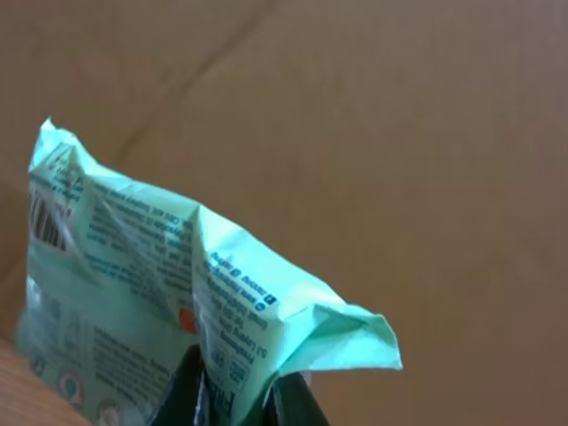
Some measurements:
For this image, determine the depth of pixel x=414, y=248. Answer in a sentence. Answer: Measured from the camera, pixel x=414, y=248 is 322 millimetres away.
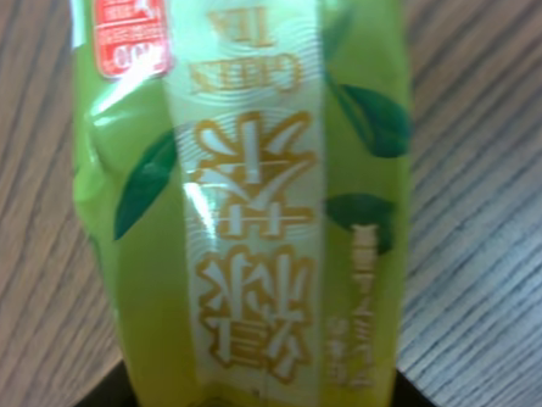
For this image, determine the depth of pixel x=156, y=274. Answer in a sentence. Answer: Measured from the camera, pixel x=156, y=274 is 60 millimetres away.
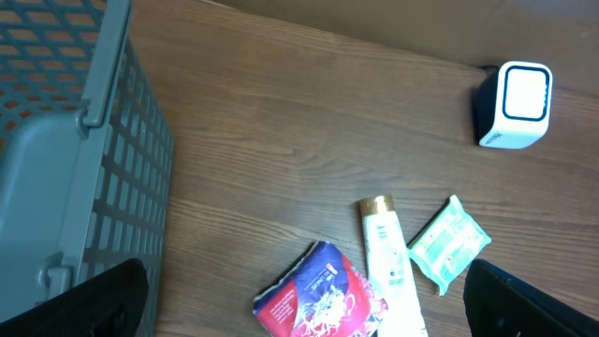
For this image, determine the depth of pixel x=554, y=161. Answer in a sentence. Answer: Measured from the camera, pixel x=554, y=161 is 528 millimetres away.
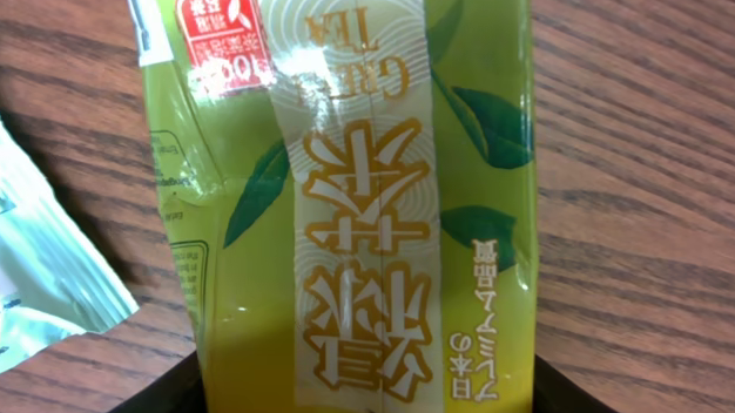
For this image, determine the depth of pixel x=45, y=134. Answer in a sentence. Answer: Measured from the camera, pixel x=45, y=134 is 91 millimetres away.
